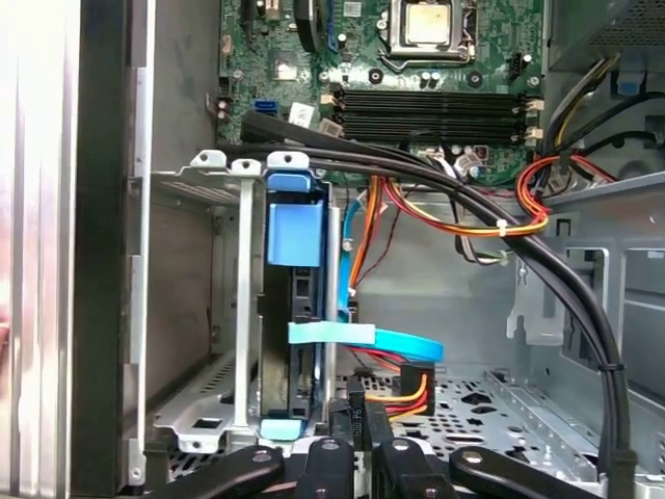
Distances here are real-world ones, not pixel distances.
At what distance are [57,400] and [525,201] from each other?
0.28 m

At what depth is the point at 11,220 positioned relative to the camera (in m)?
0.17

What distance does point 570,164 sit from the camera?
0.29 m

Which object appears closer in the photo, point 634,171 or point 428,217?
point 428,217

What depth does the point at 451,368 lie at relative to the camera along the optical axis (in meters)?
0.33

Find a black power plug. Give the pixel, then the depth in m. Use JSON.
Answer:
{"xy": [410, 388], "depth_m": 0.183}

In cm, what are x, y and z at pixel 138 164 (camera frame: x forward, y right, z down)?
(16.5, -7.9, -3.7)

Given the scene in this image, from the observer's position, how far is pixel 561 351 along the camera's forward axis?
0.27 m

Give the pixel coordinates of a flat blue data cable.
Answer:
(364,339)

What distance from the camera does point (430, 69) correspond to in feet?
1.02

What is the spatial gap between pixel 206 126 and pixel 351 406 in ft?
0.75

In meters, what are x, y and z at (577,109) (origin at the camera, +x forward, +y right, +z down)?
(0.310, 0.186, -0.111)

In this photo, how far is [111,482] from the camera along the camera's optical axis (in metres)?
0.16

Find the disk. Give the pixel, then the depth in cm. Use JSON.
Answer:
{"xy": [296, 312], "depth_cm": 17.9}

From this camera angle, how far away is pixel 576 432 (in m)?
0.23

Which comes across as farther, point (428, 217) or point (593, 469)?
point (428, 217)

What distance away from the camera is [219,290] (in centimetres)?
32.8

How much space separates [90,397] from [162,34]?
188mm

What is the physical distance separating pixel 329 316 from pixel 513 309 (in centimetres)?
14.8

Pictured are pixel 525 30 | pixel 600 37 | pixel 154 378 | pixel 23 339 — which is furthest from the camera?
pixel 525 30

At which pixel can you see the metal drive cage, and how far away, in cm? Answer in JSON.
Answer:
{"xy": [196, 176], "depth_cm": 18.9}
